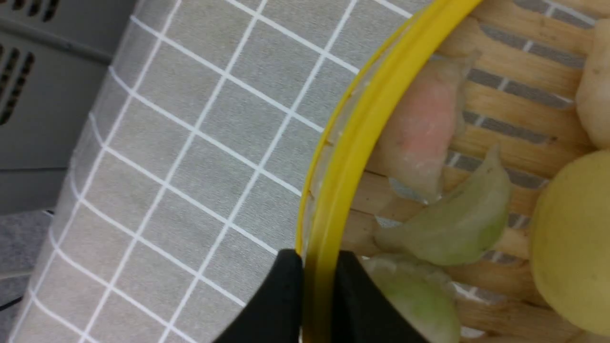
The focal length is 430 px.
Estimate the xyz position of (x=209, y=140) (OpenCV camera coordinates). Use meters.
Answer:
(-0.060, -0.022, 0.265)

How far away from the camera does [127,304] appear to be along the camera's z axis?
0.281m

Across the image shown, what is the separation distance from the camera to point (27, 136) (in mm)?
300

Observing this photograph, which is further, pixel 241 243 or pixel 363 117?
pixel 241 243

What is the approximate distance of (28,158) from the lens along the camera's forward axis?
0.312 meters

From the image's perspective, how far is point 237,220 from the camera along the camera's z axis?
0.265 meters

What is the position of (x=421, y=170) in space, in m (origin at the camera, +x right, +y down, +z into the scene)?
(0.034, -0.002, 0.128)

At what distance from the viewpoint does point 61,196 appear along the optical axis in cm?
29.3

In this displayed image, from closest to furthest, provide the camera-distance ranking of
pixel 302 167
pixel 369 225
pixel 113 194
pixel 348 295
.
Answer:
1. pixel 348 295
2. pixel 369 225
3. pixel 302 167
4. pixel 113 194

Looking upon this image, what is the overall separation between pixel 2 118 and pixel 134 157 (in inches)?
3.53

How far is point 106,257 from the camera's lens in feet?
0.922

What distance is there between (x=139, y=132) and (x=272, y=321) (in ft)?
0.733

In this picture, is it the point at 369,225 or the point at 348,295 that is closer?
the point at 348,295

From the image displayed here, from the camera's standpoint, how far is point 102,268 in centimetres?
28.2

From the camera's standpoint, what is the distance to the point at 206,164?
266 mm

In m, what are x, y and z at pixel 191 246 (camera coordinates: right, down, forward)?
(-0.073, 0.044, 0.271)

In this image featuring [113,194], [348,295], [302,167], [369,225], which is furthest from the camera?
[113,194]

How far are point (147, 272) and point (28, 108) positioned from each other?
13.6cm

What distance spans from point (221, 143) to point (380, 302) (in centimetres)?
19.4

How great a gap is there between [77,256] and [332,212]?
249 millimetres

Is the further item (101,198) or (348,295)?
(101,198)

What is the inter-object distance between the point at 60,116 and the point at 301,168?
0.187m

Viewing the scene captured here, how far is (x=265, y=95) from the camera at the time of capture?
257 millimetres
